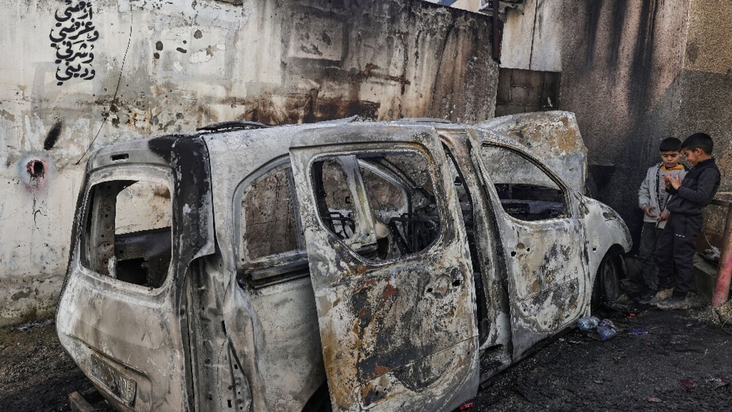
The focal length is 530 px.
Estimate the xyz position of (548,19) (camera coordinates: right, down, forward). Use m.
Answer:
(2.71, -2.78, 7.87)

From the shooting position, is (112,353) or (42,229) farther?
(42,229)

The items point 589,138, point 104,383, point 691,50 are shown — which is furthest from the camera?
point 589,138

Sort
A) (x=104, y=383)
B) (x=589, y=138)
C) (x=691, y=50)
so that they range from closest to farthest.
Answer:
(x=104, y=383) < (x=691, y=50) < (x=589, y=138)

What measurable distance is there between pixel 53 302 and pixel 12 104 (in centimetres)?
179

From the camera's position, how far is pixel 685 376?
3.49 m

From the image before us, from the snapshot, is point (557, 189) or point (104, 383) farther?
point (557, 189)

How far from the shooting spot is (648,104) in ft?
20.4

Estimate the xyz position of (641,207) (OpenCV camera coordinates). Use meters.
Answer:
(2.67, 0.01, 5.13)

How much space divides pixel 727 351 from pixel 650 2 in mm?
4181

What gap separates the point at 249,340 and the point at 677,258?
4.07 meters

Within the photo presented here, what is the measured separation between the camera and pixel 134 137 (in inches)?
199

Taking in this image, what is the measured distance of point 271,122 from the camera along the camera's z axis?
5.67 meters

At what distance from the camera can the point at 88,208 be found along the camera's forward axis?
2830 millimetres

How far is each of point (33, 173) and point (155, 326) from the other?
3222mm

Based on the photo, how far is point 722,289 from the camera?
4414 millimetres

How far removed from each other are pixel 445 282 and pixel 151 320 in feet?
4.67

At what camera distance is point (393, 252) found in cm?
346

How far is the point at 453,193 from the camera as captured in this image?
2.86 m

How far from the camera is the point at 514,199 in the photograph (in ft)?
17.6

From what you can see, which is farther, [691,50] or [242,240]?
[691,50]

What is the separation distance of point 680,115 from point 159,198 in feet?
18.4

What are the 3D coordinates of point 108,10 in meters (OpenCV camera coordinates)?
(-2.33, -1.78, 4.80)
